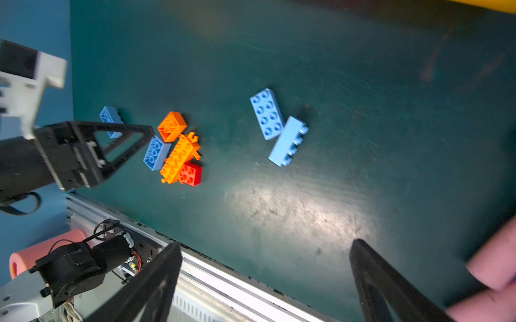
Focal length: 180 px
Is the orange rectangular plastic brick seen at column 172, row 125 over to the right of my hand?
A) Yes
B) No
B
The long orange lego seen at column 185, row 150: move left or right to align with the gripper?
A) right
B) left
A
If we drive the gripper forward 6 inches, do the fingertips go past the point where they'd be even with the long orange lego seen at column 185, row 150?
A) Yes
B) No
B
